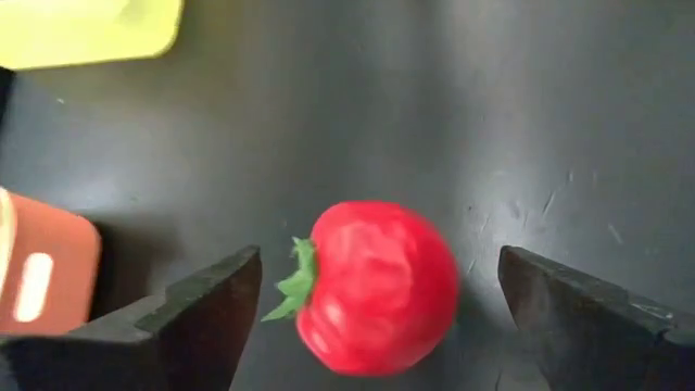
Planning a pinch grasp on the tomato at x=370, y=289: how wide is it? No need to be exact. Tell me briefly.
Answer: About 6 cm across.
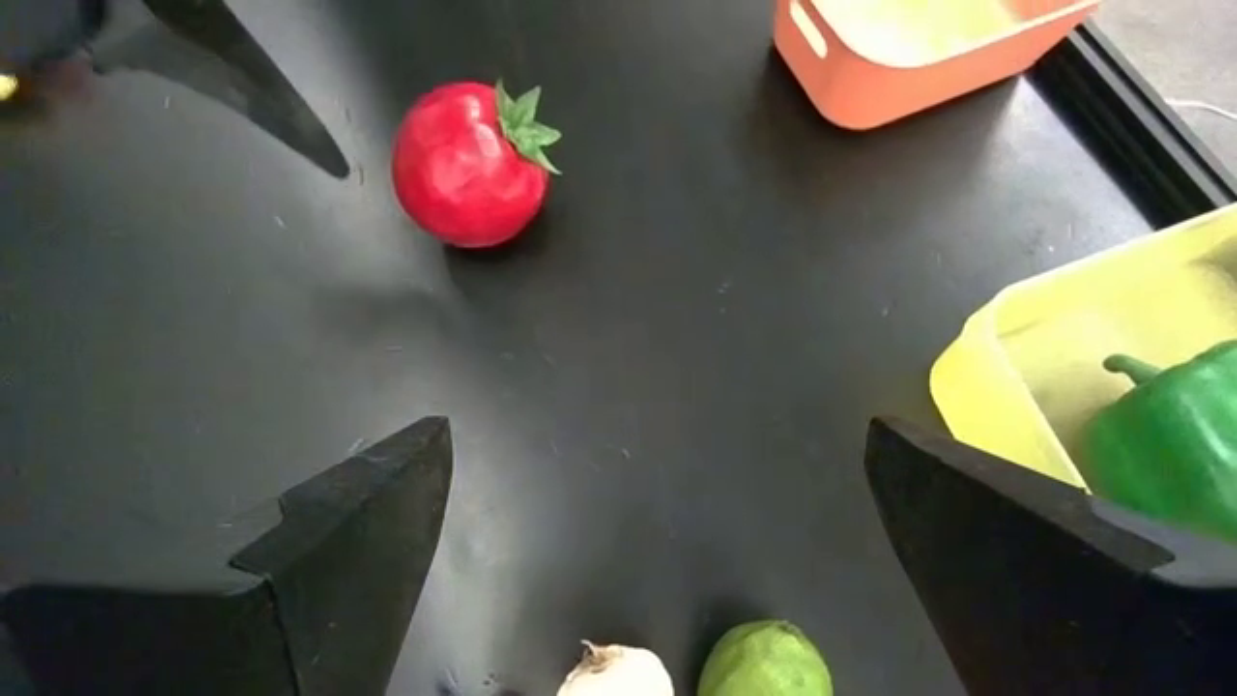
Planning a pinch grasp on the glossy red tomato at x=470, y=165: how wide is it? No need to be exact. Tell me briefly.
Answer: About 7 cm across.
